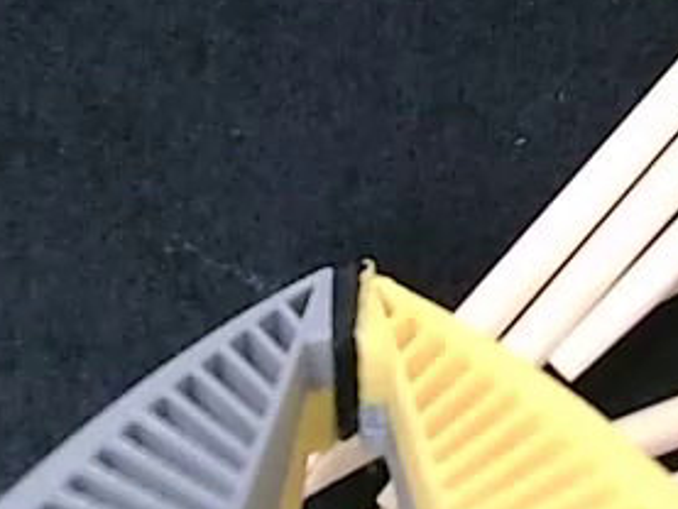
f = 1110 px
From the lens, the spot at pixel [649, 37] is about 135 millimeters away.
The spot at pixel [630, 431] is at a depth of 136 millimeters.
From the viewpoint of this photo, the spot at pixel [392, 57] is 135 millimeters away.
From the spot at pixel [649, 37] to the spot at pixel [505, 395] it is 55 millimeters.
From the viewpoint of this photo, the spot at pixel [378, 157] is 136 millimeters away.
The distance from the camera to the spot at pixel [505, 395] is 105 millimeters.
